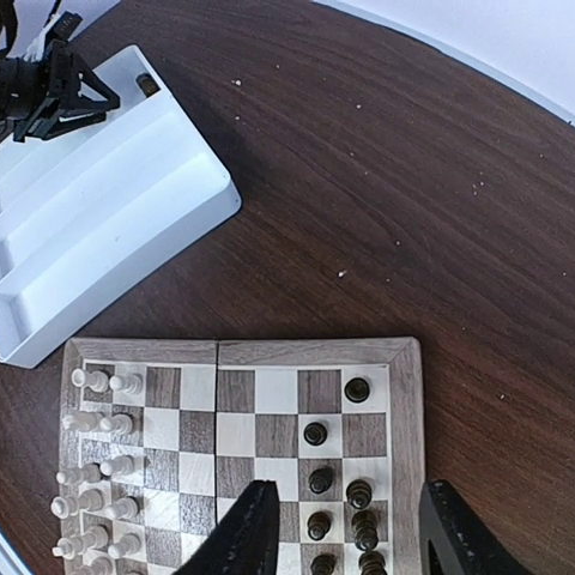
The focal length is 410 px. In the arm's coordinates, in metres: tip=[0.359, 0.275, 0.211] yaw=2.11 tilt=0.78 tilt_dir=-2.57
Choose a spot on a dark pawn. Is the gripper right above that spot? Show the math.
Dark pawn: at (364, 521)
Where the gripper would land: (356, 459)
Offset right in the picture ≈ 0.006 m
Offset up in the picture ≈ -0.043 m
Picture right, in the arm's axes = (cos(yaw), sin(yaw)) = (cos(2.11), sin(2.11)) = (-0.513, 0.858)
Picture up, in the arm's axes = (-sin(yaw), cos(yaw)) = (-0.858, -0.513)
Move = offset right * picture right + offset up * picture up = 0.006 * (-0.513, 0.858) + (-0.043) * (-0.858, -0.513) = (0.034, 0.027) m
Goal = tip + move = (0.359, 0.275) + (0.034, 0.027) = (0.393, 0.302) m
Length of the move = sqrt(0.034^2 + 0.027^2) = 0.043 m
Lined up (within 0.02 m)? 0.043 >= 0.02, so no
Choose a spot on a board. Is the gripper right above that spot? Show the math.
Board: at (223, 410)
Where the gripper would land: (356, 459)
Offset right in the picture ≈ -0.091 m
Offset up in the picture ≈ 0.032 m
Picture right, in the arm's axes = (cos(yaw), sin(yaw)) = (cos(2.11), sin(2.11)) = (-0.513, 0.858)
Picture up, in the arm's axes = (-sin(yaw), cos(yaw)) = (-0.858, -0.513)
Move = offset right * picture right + offset up * picture up = -0.091 * (-0.513, 0.858) + 0.032 * (-0.858, -0.513) = (0.019, -0.094) m
Goal = tip + move = (0.359, 0.275) + (0.019, -0.094) = (0.378, 0.181) m
Length of the move = sqrt(0.019^2 + (-0.094)^2) = 0.096 m
Lined up (within 0.02 m)? 0.096 >= 0.02, so no
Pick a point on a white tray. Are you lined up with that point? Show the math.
White tray: at (77, 215)
Where the gripper would land: (356, 459)
Offset right in the picture ≈ -0.276 m
Offset up in the picture ≈ 0.212 m
Picture right, in the arm's axes = (cos(yaw), sin(yaw)) = (cos(2.11), sin(2.11)) = (-0.513, 0.858)
Picture up, in the arm's axes = (-sin(yaw), cos(yaw)) = (-0.858, -0.513)
Move = offset right * picture right + offset up * picture up = -0.276 * (-0.513, 0.858) + 0.212 * (-0.858, -0.513) = (-0.040, -0.346) m
Goal = tip + move = (0.359, 0.275) + (-0.040, -0.346) = (0.319, -0.071) m
Length of the move = sqrt((-0.040)^2 + (-0.346)^2) = 0.348 m
Lined up (within 0.02 m)? 0.348 >= 0.02, so no
